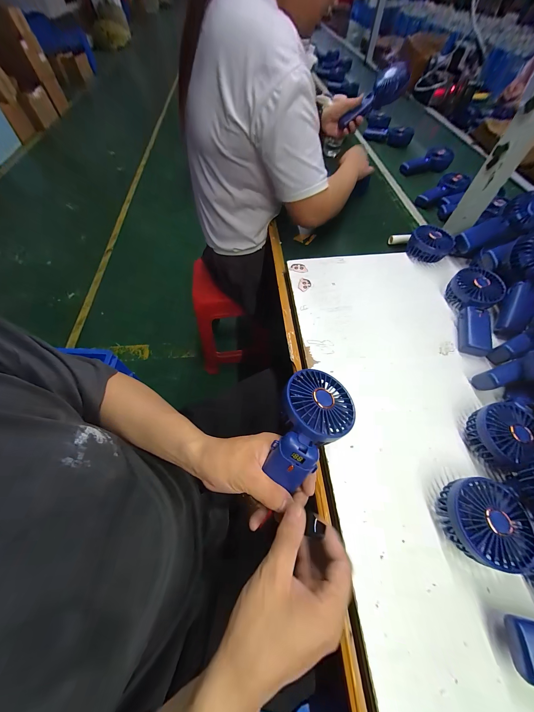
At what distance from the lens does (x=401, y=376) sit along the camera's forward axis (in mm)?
396

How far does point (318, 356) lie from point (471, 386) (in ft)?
0.84

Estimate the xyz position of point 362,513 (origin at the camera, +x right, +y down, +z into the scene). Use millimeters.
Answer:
(121, 201, 301)

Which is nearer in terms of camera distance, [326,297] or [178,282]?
[326,297]

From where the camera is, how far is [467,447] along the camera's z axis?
347 mm

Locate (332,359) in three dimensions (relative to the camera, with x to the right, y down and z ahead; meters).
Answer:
(0.114, 0.005, 0.417)

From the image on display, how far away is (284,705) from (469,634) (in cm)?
26.0

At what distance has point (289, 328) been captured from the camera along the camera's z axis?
1.591 ft

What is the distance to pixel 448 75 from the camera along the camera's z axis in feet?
4.33

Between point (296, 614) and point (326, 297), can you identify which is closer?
point (296, 614)

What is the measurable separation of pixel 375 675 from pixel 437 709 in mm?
59

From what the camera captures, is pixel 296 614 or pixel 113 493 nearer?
pixel 296 614

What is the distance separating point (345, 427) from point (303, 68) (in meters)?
0.60

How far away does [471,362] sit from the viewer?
417 mm

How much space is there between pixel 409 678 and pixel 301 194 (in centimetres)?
73.6

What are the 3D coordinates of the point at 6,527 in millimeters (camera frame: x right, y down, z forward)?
(-178, 117, 162)

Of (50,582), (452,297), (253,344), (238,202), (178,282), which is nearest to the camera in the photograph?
(50,582)

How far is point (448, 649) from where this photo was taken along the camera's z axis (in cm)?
24.5

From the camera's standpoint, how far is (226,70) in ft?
1.78

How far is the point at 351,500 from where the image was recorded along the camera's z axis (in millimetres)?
308

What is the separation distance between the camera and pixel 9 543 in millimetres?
161

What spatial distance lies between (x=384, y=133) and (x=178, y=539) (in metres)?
1.51

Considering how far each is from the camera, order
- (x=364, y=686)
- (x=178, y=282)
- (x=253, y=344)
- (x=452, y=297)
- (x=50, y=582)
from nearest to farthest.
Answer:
(x=50, y=582) → (x=364, y=686) → (x=452, y=297) → (x=178, y=282) → (x=253, y=344)
